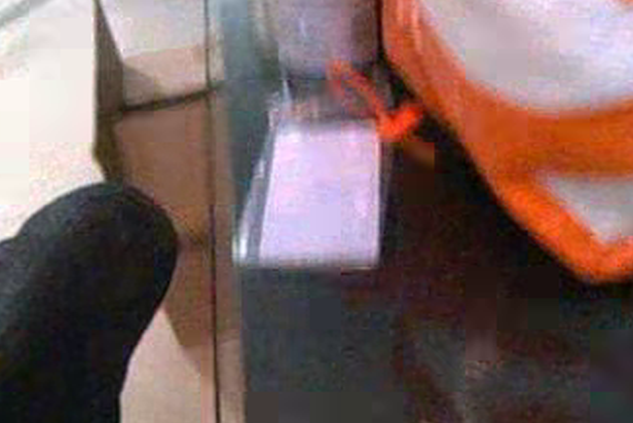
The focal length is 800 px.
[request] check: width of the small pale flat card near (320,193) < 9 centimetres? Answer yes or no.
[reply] yes
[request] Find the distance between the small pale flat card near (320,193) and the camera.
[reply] About 379 millimetres.
